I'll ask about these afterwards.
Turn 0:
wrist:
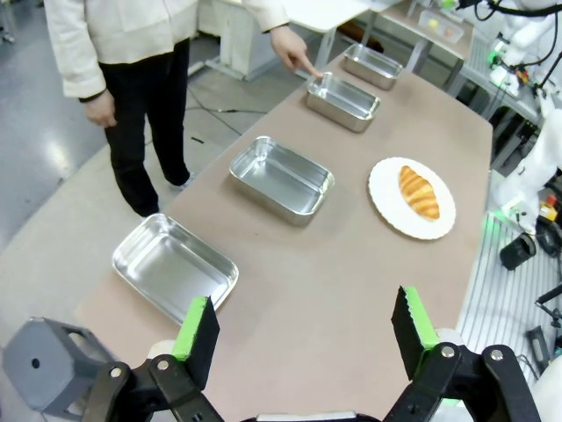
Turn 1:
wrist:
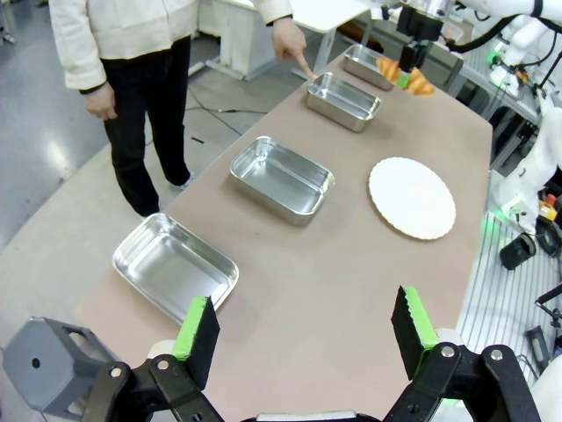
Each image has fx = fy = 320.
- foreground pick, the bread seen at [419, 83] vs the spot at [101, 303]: The spot at [101, 303].
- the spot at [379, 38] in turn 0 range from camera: 311.3 centimetres.
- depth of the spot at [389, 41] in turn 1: 312.2 centimetres.
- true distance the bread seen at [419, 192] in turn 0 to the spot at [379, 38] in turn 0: 325.2 centimetres.
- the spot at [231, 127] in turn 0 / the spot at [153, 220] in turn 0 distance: 157.8 centimetres.
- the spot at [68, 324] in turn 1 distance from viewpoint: 96.6 centimetres.
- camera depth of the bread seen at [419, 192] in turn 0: 65.2 centimetres.
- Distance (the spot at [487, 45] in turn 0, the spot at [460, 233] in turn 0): 226.4 centimetres.
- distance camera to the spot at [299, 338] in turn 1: 49.3 centimetres.
